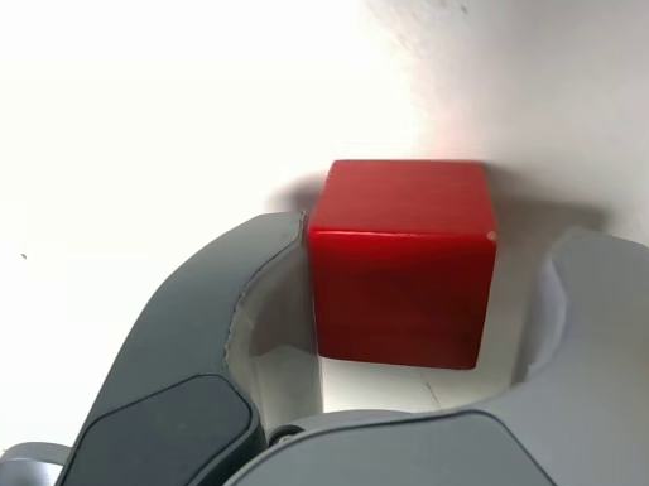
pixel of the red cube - x=402, y=263
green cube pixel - not in this picture
